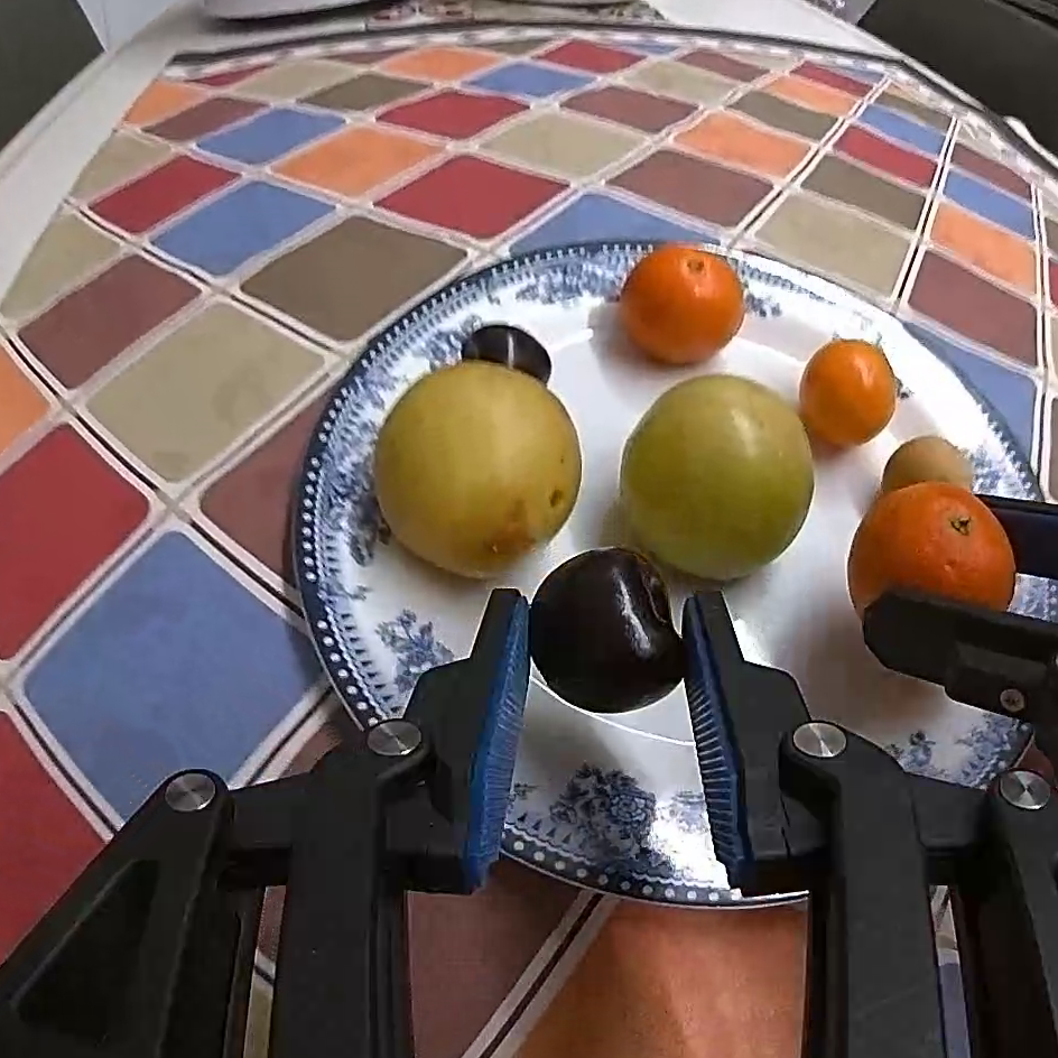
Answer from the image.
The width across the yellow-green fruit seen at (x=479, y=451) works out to 4.5 centimeters.
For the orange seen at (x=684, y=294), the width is 3.9 centimeters.
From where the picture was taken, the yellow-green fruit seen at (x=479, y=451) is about 14.0 centimeters away.
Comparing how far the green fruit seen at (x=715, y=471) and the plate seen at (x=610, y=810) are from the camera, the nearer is the plate.
